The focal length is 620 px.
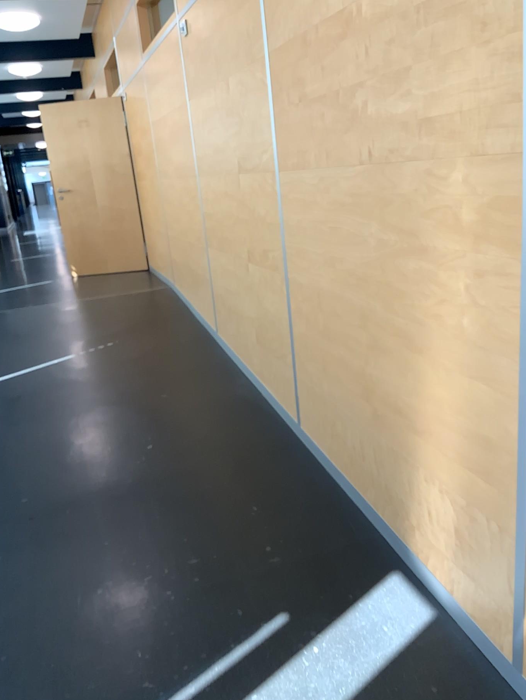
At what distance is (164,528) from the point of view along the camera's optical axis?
2600mm

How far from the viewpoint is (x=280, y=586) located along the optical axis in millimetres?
2243

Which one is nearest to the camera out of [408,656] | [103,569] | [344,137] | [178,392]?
[408,656]

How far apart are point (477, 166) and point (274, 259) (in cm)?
164

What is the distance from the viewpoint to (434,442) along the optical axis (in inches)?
77.9

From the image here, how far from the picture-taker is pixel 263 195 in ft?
10.4

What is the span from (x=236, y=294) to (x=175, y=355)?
84 cm

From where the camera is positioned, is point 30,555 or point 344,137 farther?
point 30,555

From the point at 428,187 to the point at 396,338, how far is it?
1.78ft

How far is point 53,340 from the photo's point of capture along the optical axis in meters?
4.93

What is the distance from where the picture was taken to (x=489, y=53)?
141cm

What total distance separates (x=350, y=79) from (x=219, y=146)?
174cm

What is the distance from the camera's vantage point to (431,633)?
2005 mm

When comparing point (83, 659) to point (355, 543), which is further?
point (355, 543)

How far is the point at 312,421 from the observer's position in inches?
119

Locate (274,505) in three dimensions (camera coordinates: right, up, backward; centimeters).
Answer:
(5, -67, -270)

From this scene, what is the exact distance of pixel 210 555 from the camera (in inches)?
95.5

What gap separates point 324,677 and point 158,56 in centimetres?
462

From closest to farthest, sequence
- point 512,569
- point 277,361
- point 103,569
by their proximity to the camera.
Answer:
point 512,569 → point 103,569 → point 277,361

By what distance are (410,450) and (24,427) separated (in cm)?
236

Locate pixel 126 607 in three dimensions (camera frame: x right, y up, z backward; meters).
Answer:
(-0.48, -0.90, -2.20)

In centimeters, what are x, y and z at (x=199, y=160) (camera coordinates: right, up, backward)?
(-43, 128, -419)

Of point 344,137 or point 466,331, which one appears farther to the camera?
point 344,137
